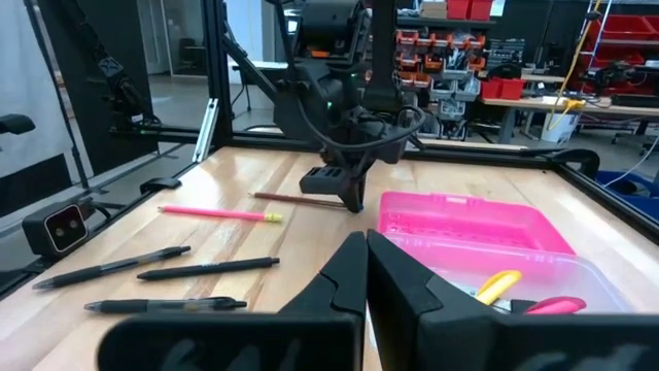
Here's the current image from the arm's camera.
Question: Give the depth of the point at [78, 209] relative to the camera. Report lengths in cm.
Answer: 37.7 centimeters

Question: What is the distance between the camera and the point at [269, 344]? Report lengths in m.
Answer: 0.034 meters

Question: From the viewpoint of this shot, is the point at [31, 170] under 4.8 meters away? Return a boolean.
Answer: true

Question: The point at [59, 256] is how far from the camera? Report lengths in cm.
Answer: 35.1 centimeters

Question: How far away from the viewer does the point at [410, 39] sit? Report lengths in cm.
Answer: 197.6 centimeters

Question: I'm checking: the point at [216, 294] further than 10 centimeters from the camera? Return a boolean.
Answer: true

